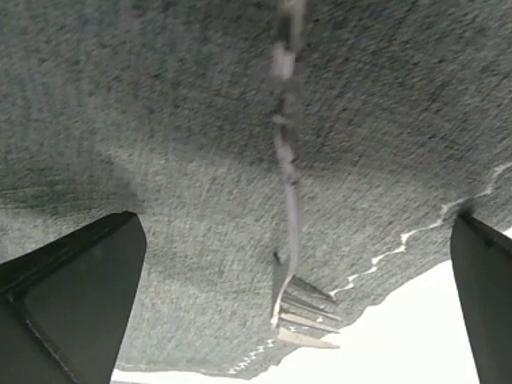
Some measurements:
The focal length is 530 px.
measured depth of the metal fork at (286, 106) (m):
0.105
